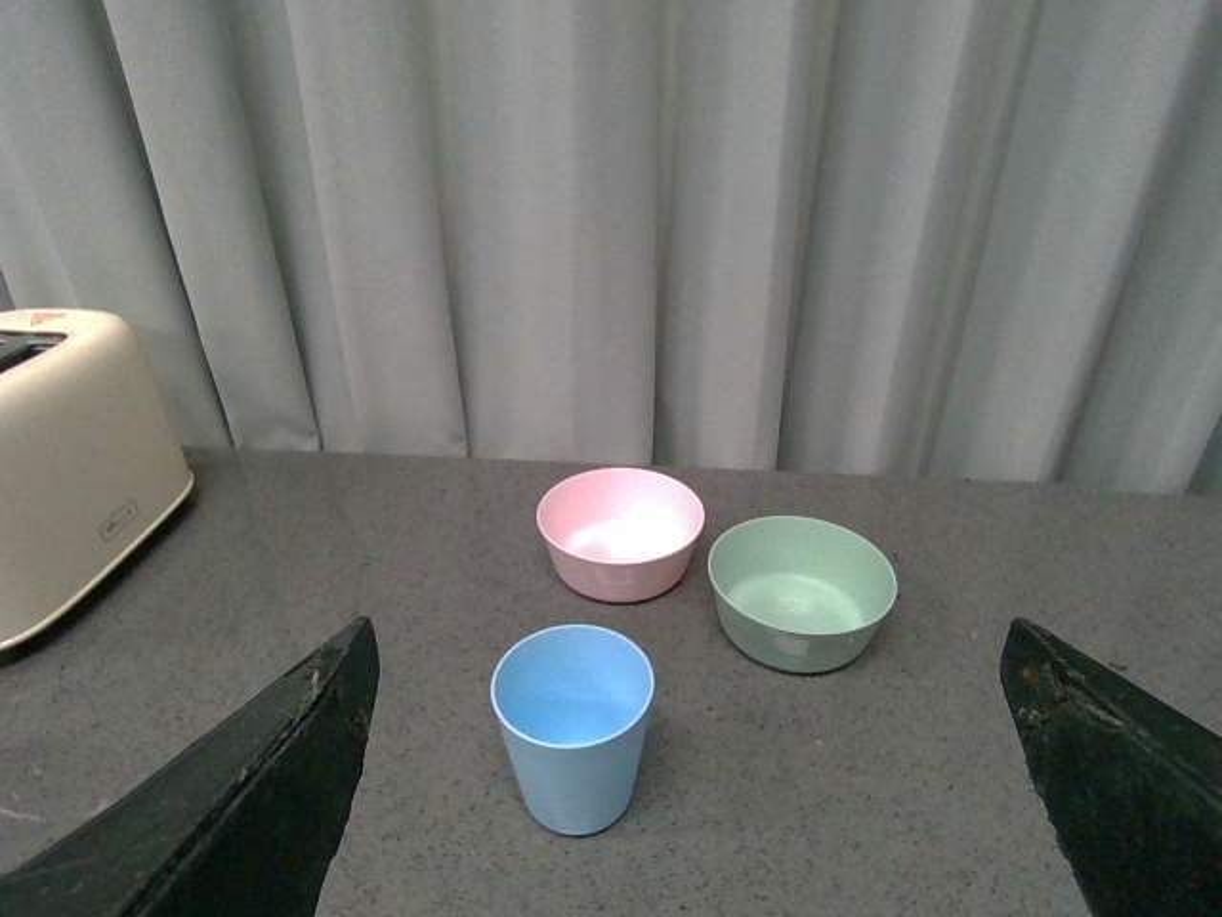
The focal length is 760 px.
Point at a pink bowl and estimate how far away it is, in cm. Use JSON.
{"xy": [619, 533], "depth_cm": 60.0}
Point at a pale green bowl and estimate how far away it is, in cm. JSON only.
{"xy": [802, 587], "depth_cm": 54.0}
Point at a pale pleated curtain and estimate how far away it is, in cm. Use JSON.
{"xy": [571, 209], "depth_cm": 56.7}
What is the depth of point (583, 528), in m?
0.597
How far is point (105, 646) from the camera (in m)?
0.502
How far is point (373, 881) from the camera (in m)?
0.362
